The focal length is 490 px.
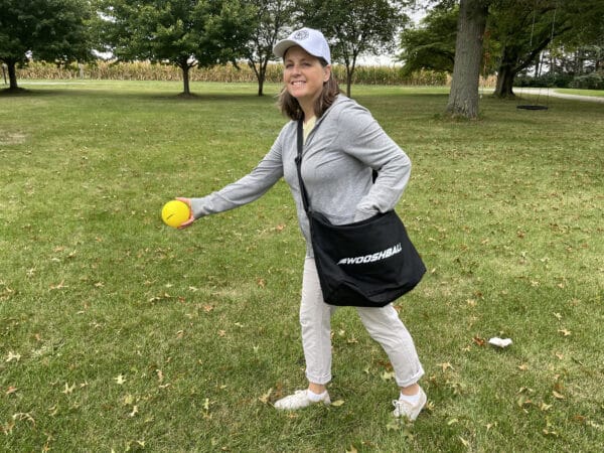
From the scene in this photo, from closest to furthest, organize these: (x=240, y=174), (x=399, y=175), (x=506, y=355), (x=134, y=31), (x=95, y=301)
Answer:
1. (x=399, y=175)
2. (x=506, y=355)
3. (x=95, y=301)
4. (x=240, y=174)
5. (x=134, y=31)

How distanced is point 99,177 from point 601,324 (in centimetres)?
854

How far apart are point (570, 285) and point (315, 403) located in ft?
11.1

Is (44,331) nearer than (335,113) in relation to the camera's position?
No

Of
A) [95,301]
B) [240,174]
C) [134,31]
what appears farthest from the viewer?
[134,31]

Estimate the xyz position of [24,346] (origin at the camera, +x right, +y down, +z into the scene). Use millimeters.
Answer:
(-2233, 969, 3941)

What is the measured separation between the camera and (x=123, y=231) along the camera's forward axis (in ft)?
22.1

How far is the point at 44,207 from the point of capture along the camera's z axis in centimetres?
752

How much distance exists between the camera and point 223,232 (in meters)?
6.82

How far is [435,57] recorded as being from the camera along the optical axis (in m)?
36.9

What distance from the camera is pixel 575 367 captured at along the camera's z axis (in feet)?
12.3

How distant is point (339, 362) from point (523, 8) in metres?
18.4

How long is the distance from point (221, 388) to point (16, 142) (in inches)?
459

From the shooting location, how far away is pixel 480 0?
51.7 feet

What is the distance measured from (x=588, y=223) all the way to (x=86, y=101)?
2242 centimetres

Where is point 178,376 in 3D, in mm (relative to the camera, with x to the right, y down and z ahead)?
(-908, 1108, 3604)

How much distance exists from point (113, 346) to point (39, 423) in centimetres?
92

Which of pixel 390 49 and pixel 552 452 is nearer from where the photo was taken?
pixel 552 452

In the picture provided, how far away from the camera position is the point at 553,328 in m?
4.31

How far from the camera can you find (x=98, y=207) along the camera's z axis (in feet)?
25.2

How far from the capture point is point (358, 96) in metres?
35.0

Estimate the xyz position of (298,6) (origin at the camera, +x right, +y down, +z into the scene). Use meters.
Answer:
(-0.21, -13.21, 29.39)

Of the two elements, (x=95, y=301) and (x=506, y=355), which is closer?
(x=506, y=355)
